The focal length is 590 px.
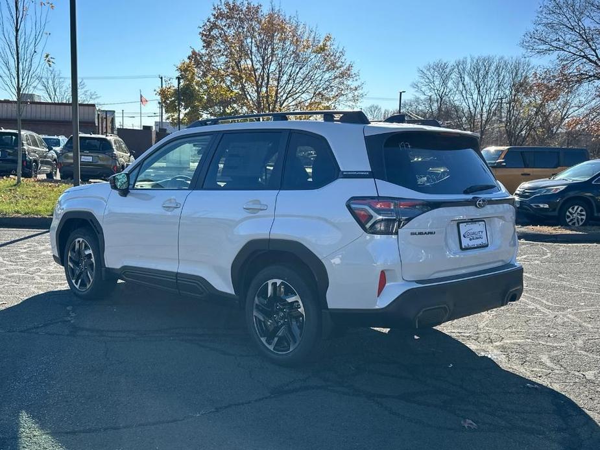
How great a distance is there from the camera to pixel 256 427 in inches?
137

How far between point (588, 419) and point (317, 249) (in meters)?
2.00

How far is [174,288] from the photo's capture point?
5.20 m

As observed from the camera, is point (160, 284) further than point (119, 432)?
Yes

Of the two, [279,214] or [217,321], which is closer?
[279,214]

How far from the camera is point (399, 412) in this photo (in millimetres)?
3734

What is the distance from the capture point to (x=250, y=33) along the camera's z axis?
2873 centimetres

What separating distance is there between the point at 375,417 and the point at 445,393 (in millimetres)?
664

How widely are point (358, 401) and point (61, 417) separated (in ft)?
6.04

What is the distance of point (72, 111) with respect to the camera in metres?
13.4

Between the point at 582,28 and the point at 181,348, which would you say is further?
the point at 582,28

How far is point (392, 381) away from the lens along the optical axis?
167 inches

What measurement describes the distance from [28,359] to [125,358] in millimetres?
715

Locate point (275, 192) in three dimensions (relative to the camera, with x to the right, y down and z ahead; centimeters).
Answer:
(-19, -24, 446)

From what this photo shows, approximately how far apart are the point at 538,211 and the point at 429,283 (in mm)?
9383

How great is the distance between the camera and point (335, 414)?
368cm

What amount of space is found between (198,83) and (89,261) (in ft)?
91.8

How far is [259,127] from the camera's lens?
4.85 metres

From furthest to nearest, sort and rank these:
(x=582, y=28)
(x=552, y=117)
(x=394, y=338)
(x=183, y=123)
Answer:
(x=552, y=117), (x=183, y=123), (x=582, y=28), (x=394, y=338)

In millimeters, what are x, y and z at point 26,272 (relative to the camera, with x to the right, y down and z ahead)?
(-3443, 601, 7484)

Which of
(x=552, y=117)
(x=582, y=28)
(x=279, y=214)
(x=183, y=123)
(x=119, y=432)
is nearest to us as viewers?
(x=119, y=432)

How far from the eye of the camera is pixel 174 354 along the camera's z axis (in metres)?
4.70

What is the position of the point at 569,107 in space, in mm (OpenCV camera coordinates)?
(16212, -7090, 35750)
